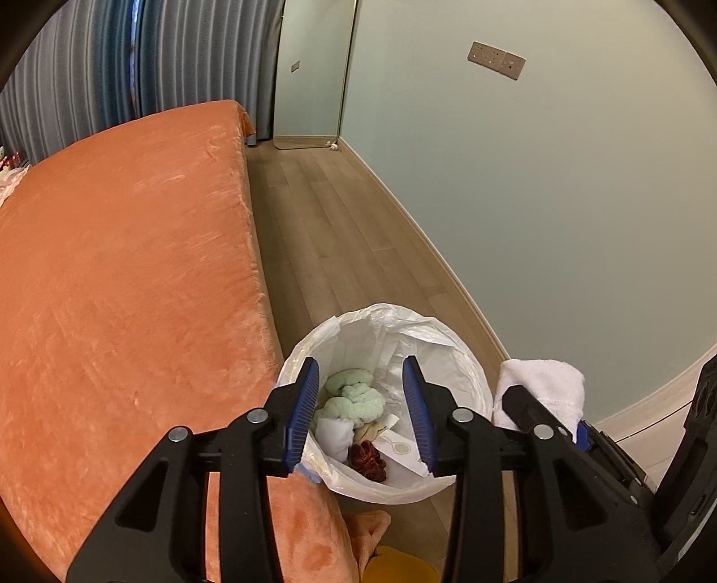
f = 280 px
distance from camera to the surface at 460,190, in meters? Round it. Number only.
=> 1.00
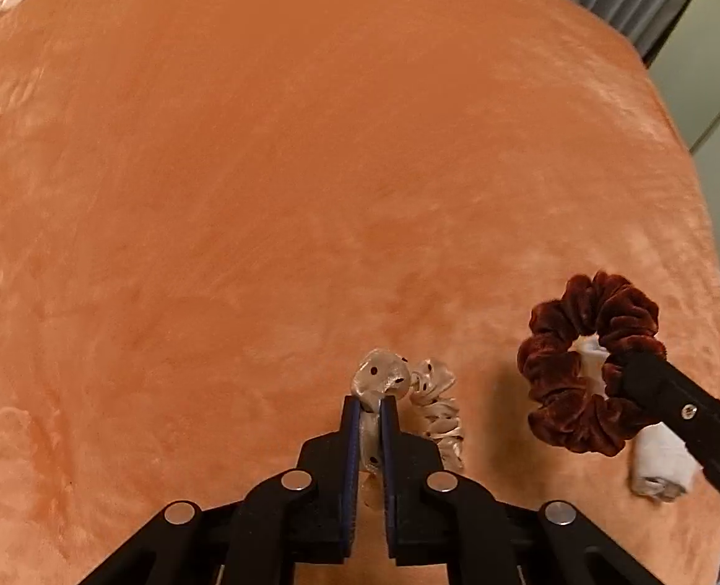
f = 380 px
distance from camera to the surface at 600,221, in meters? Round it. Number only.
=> 0.31
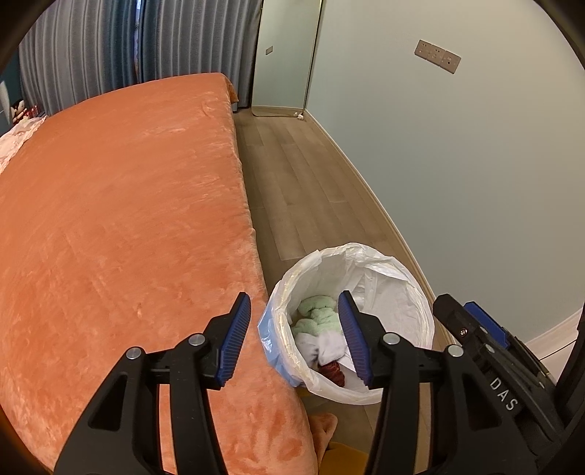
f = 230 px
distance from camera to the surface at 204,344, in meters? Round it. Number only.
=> 0.08
